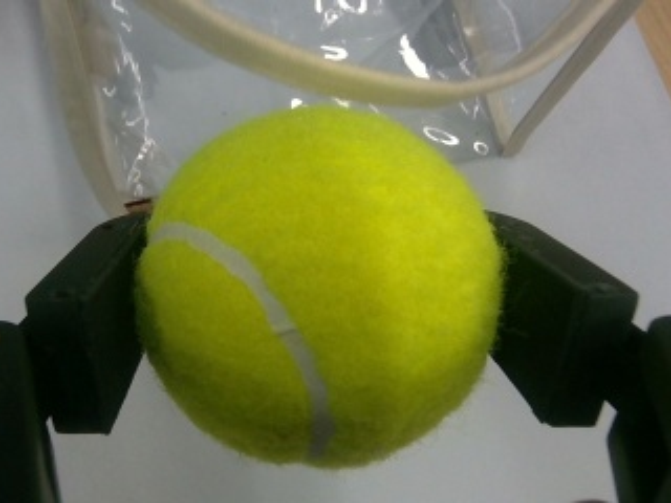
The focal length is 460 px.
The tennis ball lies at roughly 2.7 in from the camera.
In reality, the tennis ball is 2.6 in wide.
